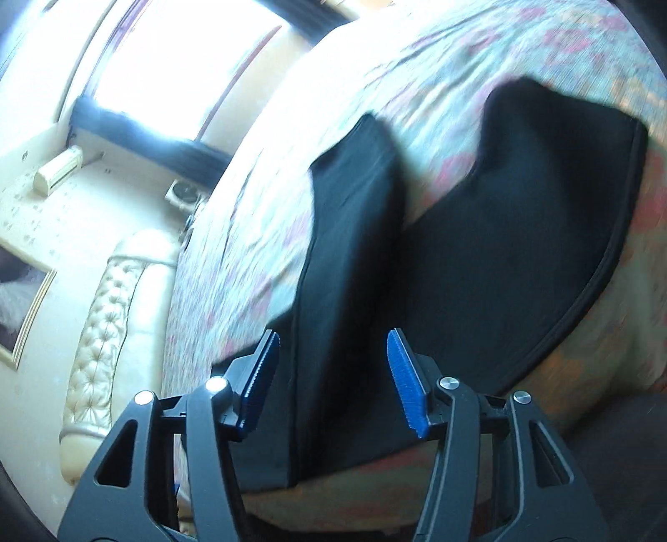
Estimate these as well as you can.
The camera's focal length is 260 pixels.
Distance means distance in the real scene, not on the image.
range the spot at pixel 534,245 to the spot at pixel 312,197 ... 10.1 inches
the spot at pixel 137,119 z distance from camera ... 75.4 inches
depth to the spot at pixel 524,270 ... 4.3 inches
straight-line distance the spot at pixel 493,371 to the spot at pixel 137,119 ... 136.3 inches
3D dist the spot at pixel 524,270 to the spot at pixel 121,216 ... 113.8 inches
